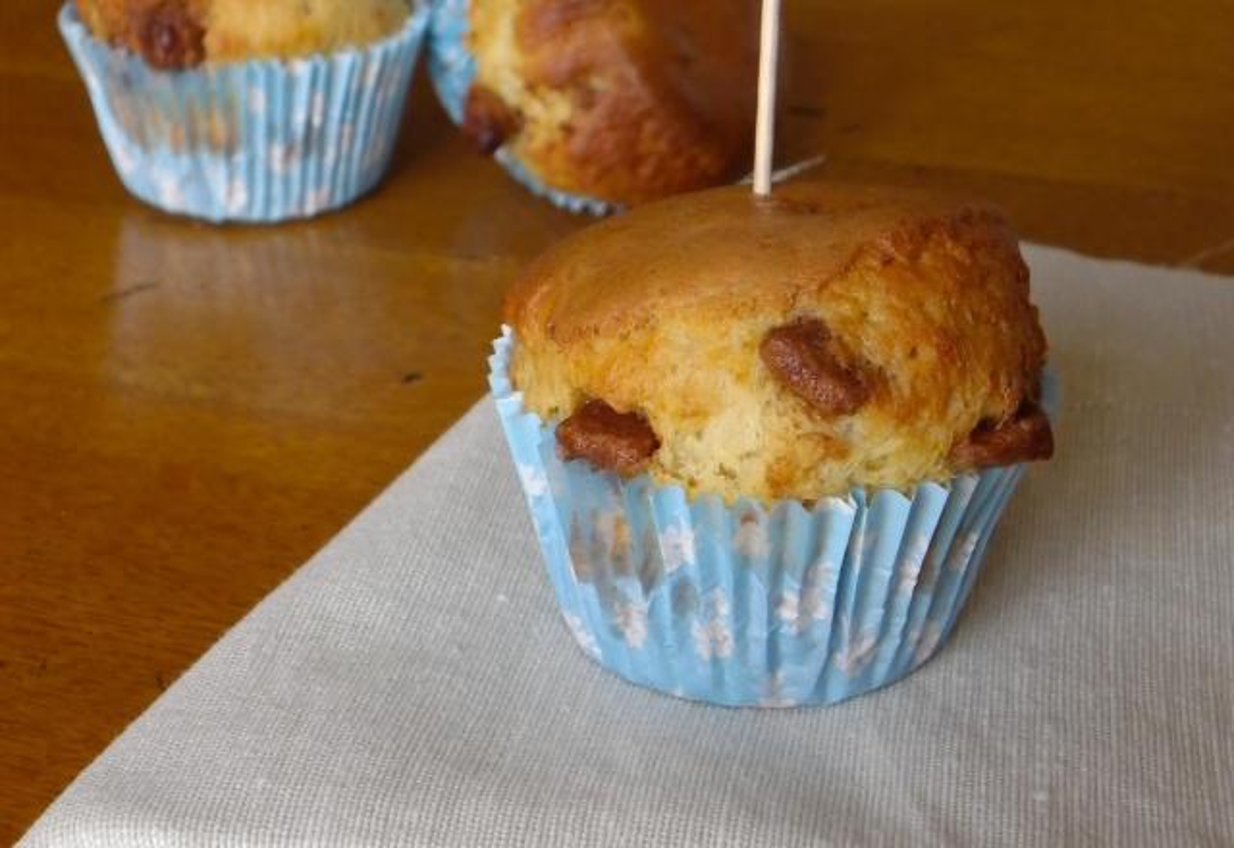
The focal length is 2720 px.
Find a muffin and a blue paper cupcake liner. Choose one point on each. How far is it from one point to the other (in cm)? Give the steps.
Muffin: at (772, 430), depth ~ 33.3 cm
Blue paper cupcake liner: at (749, 571), depth ~ 34.6 cm
Difference across the image ~ 1.8 cm
Depth difference = 34.6 - 33.3 = 1.3 cm
Distance = sqrt(difference across the image**2 + depth difference**2) = sqrt(1.8**2 + 1.3**2) = 2.2 cm
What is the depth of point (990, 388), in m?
0.341
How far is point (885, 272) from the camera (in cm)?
33.7
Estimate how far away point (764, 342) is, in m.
0.332
